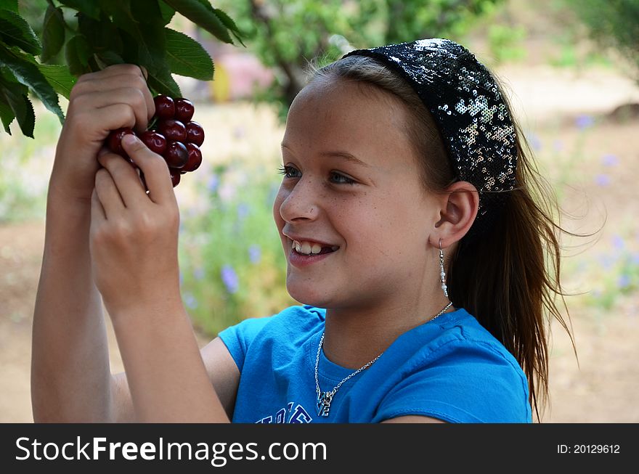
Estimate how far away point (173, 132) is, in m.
1.41
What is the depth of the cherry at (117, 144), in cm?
138.2
